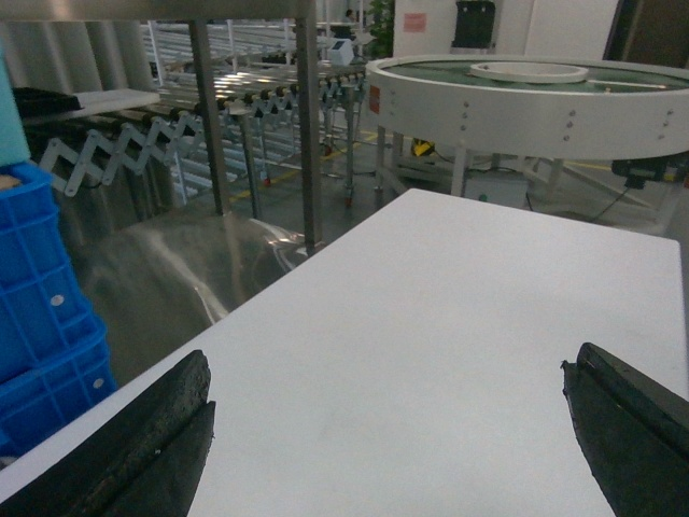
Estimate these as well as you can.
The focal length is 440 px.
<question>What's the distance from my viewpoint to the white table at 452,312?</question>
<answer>About 55.2 centimeters.</answer>
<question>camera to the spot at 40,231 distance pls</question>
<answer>Roughly 37.0 centimeters from the viewpoint.</answer>
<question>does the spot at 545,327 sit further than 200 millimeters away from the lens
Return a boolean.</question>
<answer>True</answer>
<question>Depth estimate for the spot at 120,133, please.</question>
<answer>The spot at 120,133 sits about 135.2 centimeters away.</answer>
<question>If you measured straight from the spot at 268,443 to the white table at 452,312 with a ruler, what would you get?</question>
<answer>roughly 28.0 centimeters</answer>
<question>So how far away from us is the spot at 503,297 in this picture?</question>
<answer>I'd say 58.2 centimeters.</answer>
